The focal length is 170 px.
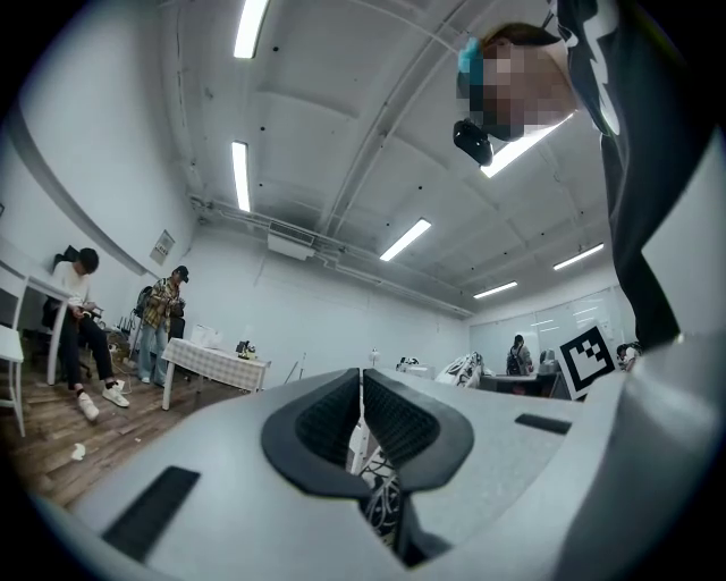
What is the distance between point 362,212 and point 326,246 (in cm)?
104.0

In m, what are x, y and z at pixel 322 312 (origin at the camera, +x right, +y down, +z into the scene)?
(-0.822, 0.565, 3.666)

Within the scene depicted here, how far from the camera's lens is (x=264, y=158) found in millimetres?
2079

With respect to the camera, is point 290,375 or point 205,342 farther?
point 290,375

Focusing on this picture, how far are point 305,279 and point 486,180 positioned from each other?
13.043 ft

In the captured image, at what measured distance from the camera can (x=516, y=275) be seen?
4199mm

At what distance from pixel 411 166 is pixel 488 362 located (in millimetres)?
5502

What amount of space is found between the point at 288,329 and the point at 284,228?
1.974 meters

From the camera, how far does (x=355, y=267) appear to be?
4.196 m

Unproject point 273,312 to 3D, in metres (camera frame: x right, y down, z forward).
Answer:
(-1.744, 0.522, 3.228)

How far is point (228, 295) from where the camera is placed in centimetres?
291.5

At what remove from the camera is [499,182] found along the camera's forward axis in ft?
6.974

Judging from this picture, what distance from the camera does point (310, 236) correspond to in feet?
10.356

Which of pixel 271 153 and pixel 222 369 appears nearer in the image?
pixel 222 369

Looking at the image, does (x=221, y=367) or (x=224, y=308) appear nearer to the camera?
(x=221, y=367)

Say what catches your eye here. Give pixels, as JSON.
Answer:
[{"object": "fabric", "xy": [382, 505]}]

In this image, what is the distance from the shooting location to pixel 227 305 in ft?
9.368

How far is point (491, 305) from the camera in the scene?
4.732 m
